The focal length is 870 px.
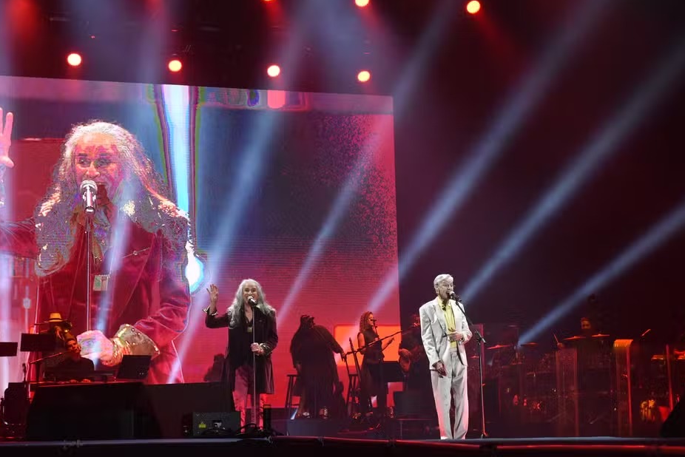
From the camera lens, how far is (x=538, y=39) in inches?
464

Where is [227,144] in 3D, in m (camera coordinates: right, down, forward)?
(-1.57, -1.15, 11.90)

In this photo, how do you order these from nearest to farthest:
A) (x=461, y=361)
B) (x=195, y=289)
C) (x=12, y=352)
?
1. (x=461, y=361)
2. (x=12, y=352)
3. (x=195, y=289)

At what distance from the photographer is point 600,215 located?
12.0m

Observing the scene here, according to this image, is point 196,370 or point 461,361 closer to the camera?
point 461,361

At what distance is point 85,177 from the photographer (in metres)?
11.4

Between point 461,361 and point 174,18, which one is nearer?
point 461,361

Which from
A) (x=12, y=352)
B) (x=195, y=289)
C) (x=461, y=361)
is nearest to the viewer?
(x=461, y=361)

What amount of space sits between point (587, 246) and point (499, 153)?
1.80 meters

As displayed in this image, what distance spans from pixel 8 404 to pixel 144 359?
6.84ft

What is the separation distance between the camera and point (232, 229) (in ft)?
38.6

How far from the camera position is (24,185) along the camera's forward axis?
11133 mm

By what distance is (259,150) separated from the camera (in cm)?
1197

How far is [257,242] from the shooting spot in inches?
466

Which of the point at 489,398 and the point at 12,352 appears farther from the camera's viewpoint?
the point at 489,398

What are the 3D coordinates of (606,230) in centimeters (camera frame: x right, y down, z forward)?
(360, 3, 1196)

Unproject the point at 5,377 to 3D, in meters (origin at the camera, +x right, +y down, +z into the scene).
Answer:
(-4.23, 1.87, 10.91)

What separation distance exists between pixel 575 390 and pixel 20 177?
744 centimetres

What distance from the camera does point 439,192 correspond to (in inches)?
500

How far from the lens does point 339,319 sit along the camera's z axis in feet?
39.2

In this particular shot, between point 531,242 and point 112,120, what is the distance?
605 centimetres

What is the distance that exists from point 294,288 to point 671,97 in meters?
5.51

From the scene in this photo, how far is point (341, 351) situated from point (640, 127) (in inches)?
193
